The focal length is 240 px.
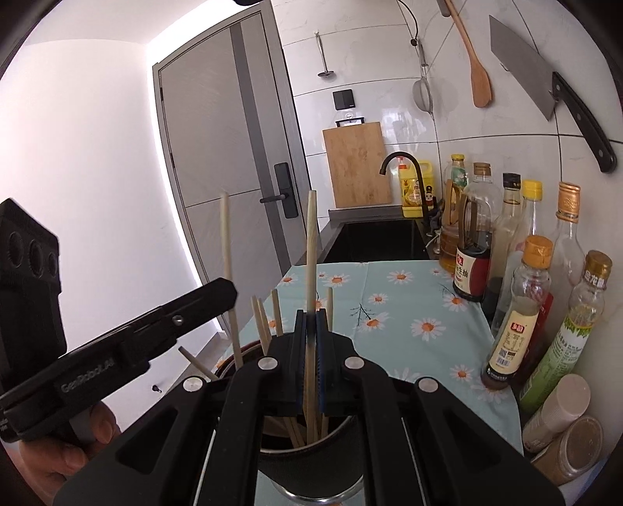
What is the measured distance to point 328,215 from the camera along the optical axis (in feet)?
3.657

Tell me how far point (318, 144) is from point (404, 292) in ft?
2.579

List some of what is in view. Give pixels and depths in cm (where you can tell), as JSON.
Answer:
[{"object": "black sink", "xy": [374, 241], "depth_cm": 98.6}, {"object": "cup", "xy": [308, 467]}, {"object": "daisy-print tablecloth", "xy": [405, 311], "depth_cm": 40.9}]

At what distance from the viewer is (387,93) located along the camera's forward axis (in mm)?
784

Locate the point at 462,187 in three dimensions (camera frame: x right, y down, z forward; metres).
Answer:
(0.328, -0.152, 0.418)

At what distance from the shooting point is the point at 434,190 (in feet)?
2.838

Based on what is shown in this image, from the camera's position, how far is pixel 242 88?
95.7 cm

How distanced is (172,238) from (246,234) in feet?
1.827

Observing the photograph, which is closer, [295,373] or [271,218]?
[295,373]

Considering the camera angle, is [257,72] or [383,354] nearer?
[383,354]

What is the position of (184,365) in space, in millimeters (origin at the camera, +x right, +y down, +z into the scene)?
(-871, 750, 1398)

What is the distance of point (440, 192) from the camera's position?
865 millimetres

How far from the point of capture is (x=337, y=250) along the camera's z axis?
2.656ft

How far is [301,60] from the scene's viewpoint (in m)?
0.811

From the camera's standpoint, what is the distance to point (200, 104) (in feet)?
3.426

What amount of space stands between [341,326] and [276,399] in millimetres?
364

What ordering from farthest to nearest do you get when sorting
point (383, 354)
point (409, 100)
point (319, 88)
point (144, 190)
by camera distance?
point (144, 190), point (319, 88), point (409, 100), point (383, 354)

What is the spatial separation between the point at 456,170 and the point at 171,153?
1.503 meters
